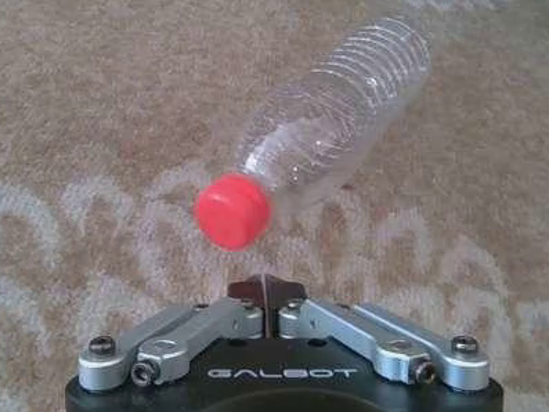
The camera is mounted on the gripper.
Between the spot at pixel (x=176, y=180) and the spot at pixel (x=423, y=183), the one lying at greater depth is the spot at pixel (x=423, y=183).
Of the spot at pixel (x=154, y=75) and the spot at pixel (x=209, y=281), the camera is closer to the spot at pixel (x=209, y=281).
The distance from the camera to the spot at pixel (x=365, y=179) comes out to 34 cm.
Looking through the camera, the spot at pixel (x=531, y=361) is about 29 cm away.
